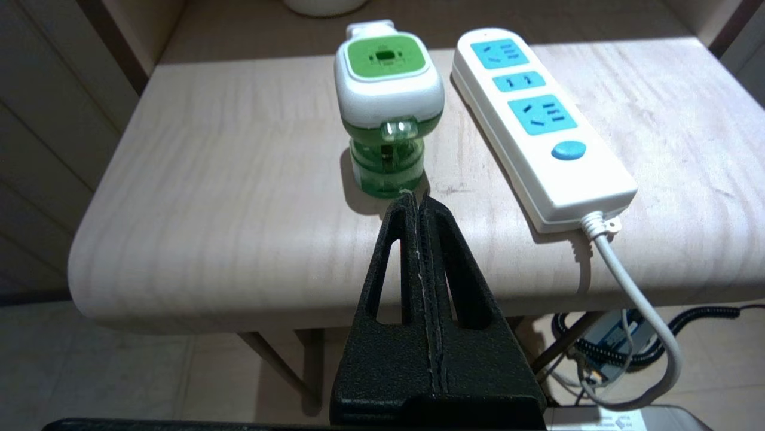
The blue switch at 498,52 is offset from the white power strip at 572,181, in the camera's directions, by 2 cm left, 10 cm up and 6 cm forward.
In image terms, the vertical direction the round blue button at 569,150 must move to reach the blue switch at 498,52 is up.
